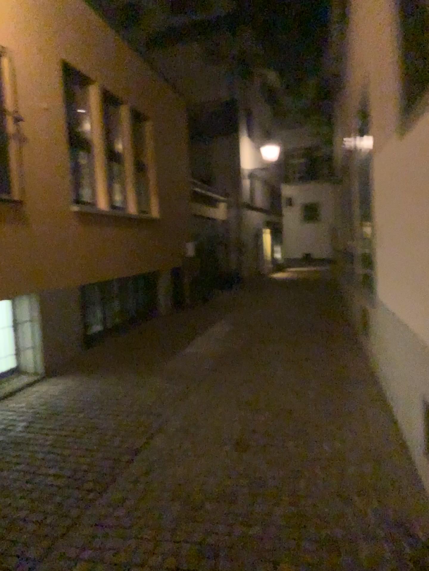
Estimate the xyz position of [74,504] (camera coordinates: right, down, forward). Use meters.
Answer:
(-0.86, 1.38, 2.95)

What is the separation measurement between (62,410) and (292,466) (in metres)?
2.36

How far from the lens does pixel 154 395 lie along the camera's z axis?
195 inches

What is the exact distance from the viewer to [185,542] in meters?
2.50

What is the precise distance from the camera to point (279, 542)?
7.95 feet

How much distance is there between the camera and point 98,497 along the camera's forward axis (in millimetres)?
3021

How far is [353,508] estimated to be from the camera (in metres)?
2.65

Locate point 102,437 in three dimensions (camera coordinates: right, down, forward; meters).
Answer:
(-0.91, 1.30, 3.94)

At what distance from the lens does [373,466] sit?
3127 millimetres

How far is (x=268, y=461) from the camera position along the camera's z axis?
10.9 ft

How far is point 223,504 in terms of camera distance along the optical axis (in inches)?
111

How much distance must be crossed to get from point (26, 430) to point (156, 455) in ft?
4.16

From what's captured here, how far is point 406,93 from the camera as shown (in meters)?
3.14

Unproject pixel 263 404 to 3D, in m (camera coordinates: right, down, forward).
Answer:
(0.47, 1.17, 4.50)
